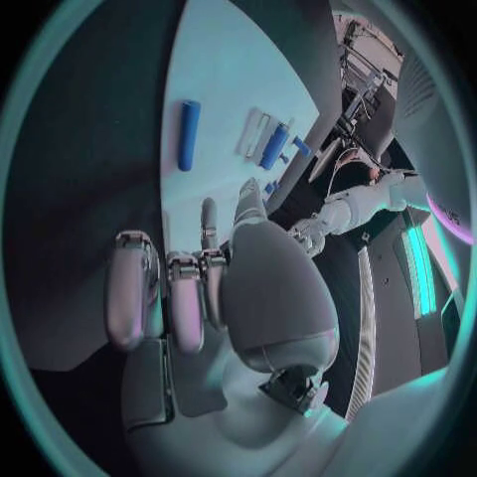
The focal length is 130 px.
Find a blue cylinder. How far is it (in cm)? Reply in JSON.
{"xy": [191, 109], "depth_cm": 7.7}
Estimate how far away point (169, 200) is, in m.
0.144
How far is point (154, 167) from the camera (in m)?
0.107
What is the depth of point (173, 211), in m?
0.162
